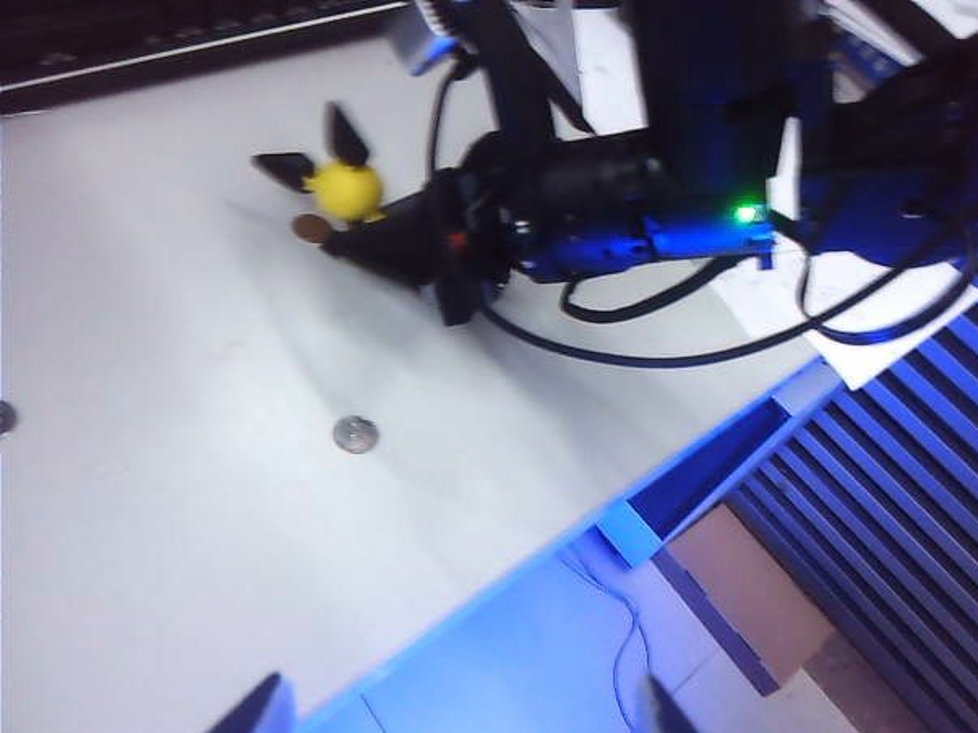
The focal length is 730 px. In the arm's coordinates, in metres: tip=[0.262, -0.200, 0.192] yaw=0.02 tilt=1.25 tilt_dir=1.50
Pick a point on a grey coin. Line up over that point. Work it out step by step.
Grey coin: at (354, 432)
Spot straight below the gripper: below the picture
Error right in the picture ≈ -0.028 m
Error up in the picture ≈ 0.162 m
Picture right, in the arm's axes = (cos(yaw), sin(yaw)) = (cos(0.02), sin(0.02)) = (1.000, 0.020)
Picture up, in the arm's axes = (-sin(yaw), cos(yaw)) = (-0.020, 1.000)
Move = error right × picture right + error up × picture up = -0.028 × (1.000, 0.020) + 0.162 × (-0.020, 1.000) = (-0.031, 0.161) m
Goal = tip + move = (0.262, -0.200) + (-0.031, 0.161) = (0.231, -0.039) m
Distance to move = √((-0.031)² + 0.161²) = 0.164 m
Already lined up (within 0.02 m)? 0.164 ≥ 0.02, so no
